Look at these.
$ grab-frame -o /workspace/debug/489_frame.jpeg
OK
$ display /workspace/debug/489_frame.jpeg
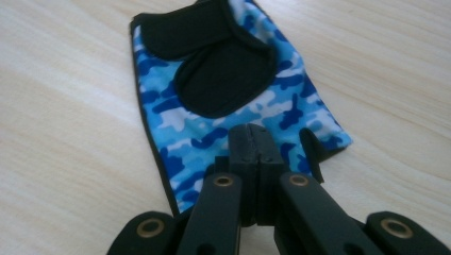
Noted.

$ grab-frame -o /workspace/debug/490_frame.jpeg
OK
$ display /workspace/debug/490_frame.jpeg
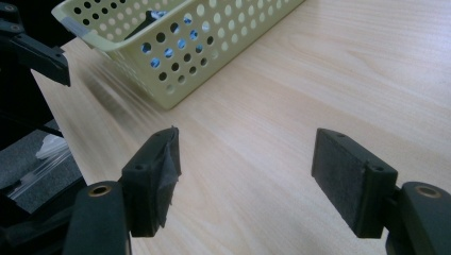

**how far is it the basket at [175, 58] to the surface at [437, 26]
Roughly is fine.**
Around 244 millimeters.

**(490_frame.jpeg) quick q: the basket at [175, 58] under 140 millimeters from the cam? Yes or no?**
No.

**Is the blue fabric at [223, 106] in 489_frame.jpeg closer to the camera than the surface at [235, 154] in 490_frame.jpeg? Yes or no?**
Yes.

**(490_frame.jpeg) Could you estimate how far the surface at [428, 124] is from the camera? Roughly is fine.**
Around 160 millimeters.

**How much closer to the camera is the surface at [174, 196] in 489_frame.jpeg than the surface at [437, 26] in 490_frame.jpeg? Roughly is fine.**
122 millimeters.

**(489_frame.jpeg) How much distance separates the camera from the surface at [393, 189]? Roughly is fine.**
Around 120 millimeters.

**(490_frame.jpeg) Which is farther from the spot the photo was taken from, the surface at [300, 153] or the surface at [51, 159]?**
The surface at [51, 159].

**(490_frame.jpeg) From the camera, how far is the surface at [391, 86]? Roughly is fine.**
Around 187 millimeters.

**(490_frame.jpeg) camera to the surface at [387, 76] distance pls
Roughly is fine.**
Around 194 millimeters.

